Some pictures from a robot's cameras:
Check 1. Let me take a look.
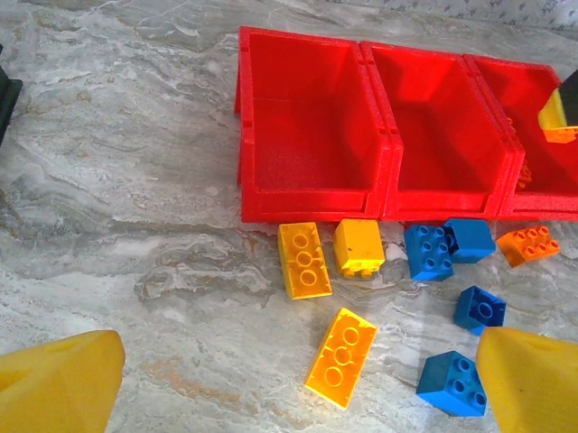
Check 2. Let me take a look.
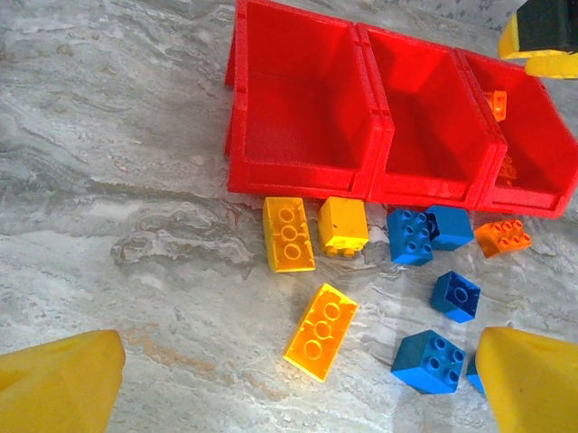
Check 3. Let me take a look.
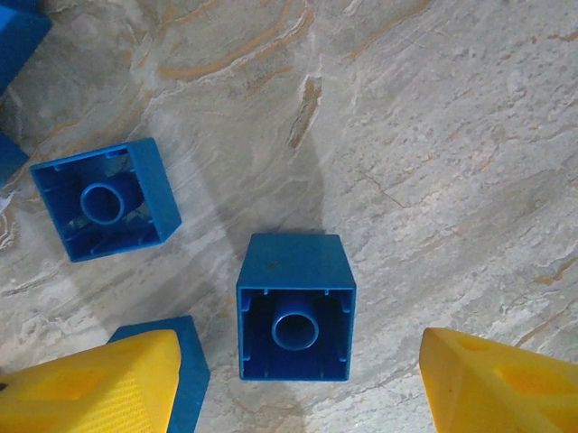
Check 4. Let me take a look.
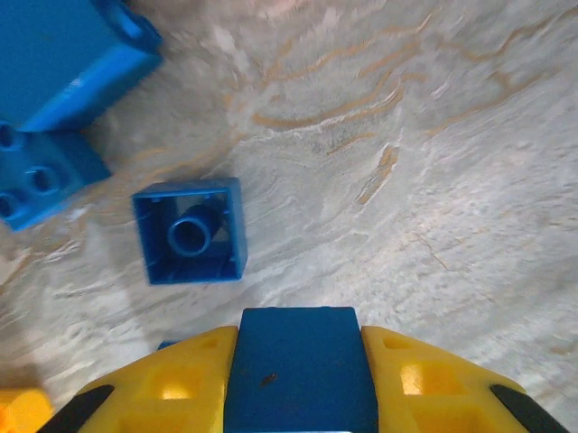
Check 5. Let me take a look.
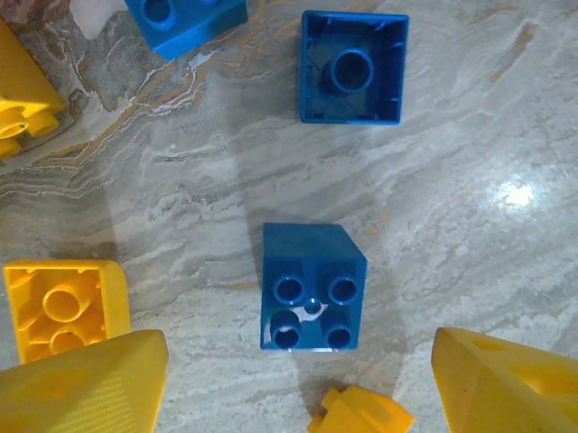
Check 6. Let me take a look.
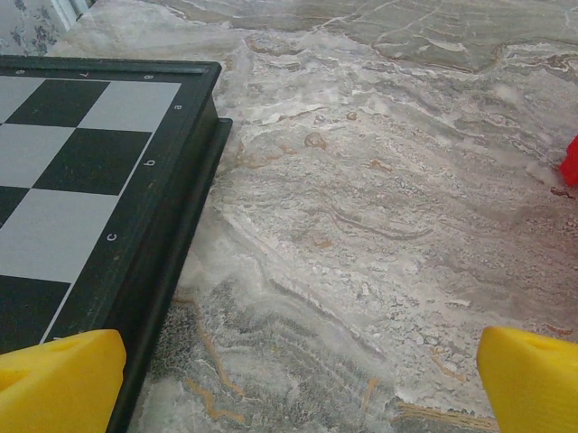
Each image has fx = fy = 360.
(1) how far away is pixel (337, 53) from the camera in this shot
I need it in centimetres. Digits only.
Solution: 28.1
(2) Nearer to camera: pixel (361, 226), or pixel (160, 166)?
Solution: pixel (160, 166)
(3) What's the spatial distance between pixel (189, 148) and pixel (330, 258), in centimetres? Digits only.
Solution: 8.8
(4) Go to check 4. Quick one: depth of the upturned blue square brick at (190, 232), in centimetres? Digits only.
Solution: 12.2
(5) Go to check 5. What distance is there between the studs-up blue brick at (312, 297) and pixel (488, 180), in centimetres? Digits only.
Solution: 9.1
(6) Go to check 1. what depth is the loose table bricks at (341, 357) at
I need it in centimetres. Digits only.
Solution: 25.7
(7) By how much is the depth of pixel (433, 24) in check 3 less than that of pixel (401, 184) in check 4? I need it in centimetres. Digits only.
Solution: 2.1
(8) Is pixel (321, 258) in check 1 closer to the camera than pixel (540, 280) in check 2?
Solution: Yes.
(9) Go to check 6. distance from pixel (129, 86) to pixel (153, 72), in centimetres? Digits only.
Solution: 1.7
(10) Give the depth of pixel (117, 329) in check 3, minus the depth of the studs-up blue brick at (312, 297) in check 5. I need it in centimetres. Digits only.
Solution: 3.7
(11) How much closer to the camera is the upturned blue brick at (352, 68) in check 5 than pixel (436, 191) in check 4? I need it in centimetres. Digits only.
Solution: 2.0
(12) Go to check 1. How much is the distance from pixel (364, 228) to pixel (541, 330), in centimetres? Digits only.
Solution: 19.4
